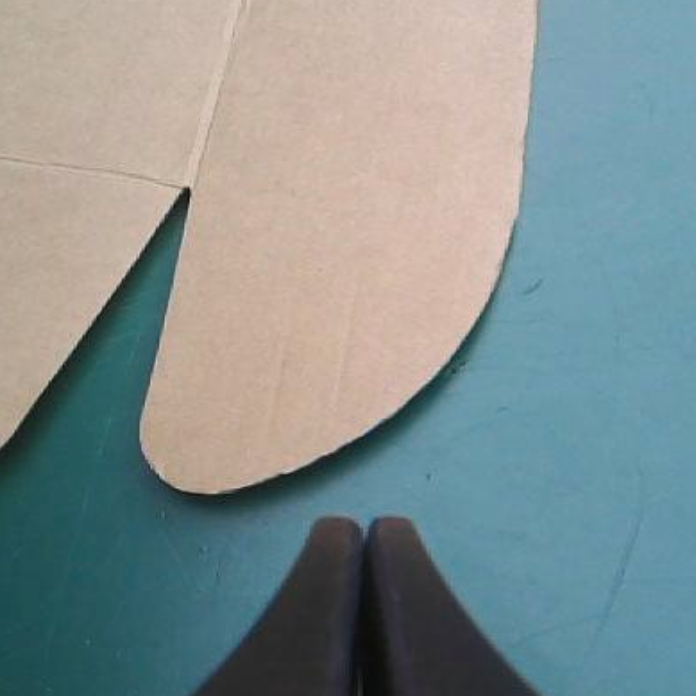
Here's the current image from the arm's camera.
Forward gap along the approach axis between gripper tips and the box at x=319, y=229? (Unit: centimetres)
15.4cm
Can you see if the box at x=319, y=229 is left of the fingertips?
yes
